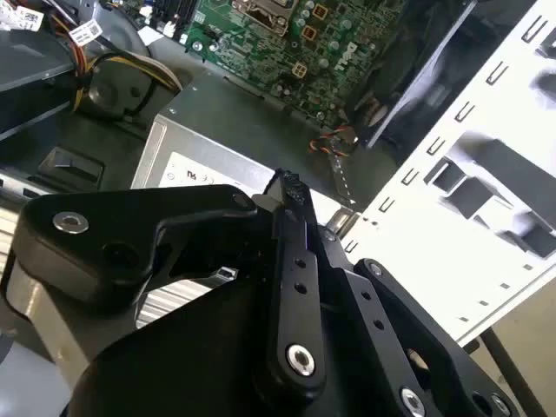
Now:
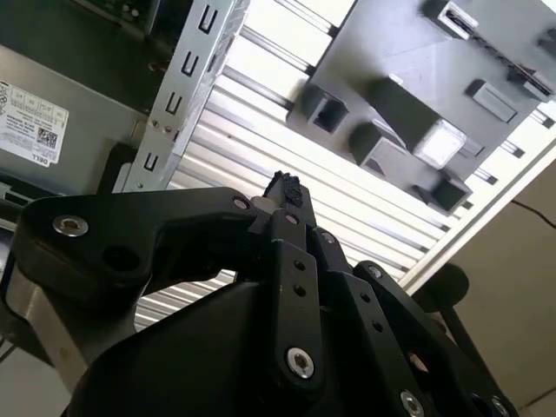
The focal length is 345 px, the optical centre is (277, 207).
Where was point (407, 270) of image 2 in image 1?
[486, 304]
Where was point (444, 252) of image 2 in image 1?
[526, 288]
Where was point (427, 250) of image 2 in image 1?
[508, 286]
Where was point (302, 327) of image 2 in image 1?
on the gripper
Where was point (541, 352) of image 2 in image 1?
out of view
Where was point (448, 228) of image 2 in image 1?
[531, 267]
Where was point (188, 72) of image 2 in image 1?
[406, 182]
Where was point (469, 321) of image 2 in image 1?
[502, 335]
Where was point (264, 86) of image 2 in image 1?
hidden
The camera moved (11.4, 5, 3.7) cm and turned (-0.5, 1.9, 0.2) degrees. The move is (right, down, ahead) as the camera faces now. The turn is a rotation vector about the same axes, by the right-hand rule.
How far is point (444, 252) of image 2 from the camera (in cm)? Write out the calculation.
In image 1: (526, 288)
Lens distortion: small
With the camera's turn undone = (526, 288) rotated by (0.5, -1.9, -0.2) degrees = (509, 282)
Shift in x = 509 - 444 = 65 px
Pixels from centre = 509 - 277 = 232 px
Depth = (focal length * move right - pixels from centre * move ahead) / shift = (345 * 11.4 - 232 * 3.7) / 65 = (3933 - 858.4) / 65 = 3074.6 / 65 = 47.3 cm
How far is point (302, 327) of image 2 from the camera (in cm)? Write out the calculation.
In image 1: it moves with the camera, so can't triangulate
Estimated depth: about 7.2 cm
